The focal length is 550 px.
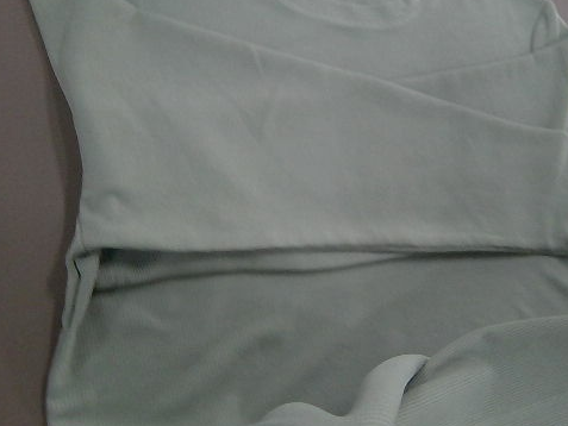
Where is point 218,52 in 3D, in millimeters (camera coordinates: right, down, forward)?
(-51, -126, 437)

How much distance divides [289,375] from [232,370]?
0.043m

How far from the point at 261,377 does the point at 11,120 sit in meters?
0.244

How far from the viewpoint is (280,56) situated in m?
0.456

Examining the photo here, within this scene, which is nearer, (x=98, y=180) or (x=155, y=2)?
(x=98, y=180)

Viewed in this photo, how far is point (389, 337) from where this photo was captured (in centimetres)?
43.9

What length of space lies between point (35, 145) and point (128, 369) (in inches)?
6.35

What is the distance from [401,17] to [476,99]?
107 millimetres

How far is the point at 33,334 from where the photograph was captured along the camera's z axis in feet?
1.171

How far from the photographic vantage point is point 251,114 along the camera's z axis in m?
0.435

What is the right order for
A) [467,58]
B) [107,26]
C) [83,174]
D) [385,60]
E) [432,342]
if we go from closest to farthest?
1. [83,174]
2. [107,26]
3. [432,342]
4. [385,60]
5. [467,58]

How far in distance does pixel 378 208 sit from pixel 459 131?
0.121 m

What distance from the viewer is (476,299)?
47.8 centimetres

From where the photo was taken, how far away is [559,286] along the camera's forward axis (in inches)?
20.41

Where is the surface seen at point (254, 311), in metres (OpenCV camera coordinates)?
(-0.021, 0.071, 0.404)

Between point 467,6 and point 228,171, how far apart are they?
31.9 cm

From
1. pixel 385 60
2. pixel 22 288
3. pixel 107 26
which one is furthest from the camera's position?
pixel 385 60

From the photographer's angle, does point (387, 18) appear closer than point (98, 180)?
No

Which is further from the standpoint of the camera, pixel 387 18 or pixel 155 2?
pixel 387 18

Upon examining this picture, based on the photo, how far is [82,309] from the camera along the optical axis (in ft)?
1.205

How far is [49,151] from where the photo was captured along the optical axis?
0.382 meters

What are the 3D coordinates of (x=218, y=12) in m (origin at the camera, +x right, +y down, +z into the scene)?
(-0.053, -0.162, 0.445)

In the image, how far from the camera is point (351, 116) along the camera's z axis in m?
0.467
